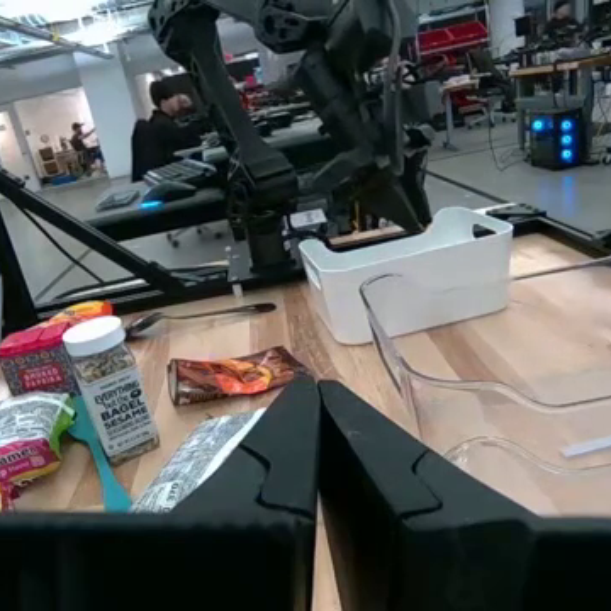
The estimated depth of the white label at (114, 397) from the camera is 42.3 cm.
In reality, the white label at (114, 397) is 4.2 cm wide.
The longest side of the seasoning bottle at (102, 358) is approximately 11.3 cm.
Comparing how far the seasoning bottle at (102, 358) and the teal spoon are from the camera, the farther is the teal spoon.
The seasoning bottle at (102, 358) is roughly 4.5 cm across.
